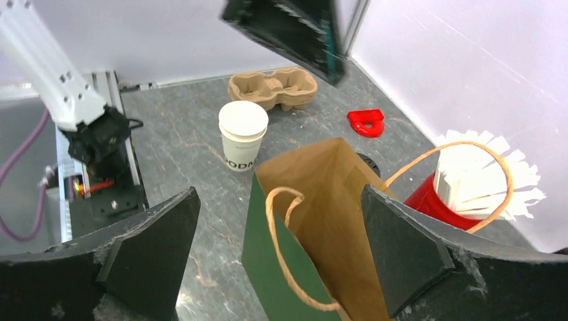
Q1. How far do I need to slide sideways to line up with the paper bag seen at (322, 170) (mm)? No need to be exact. Write numbers in words.
A1. right fifty-one millimetres

Q2. how much further does the gripper need to advance to be level with the cup
I need it in mm. No need to be exact. Write numbers in words.
A2. three hundred eleven millimetres

Q3. Is the gripper more to the left than the cup is?
A3. nope

Q4. What is the distance between the camera and the paper bag seen at (322, 170) (mm)? No need to be exact. Write numbers in words.
A4. three hundred sixty-three millimetres

